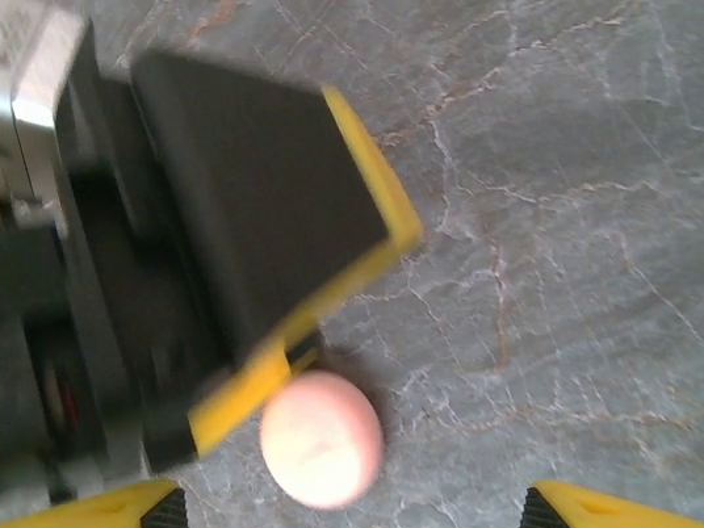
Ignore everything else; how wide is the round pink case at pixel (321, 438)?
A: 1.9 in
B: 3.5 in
A
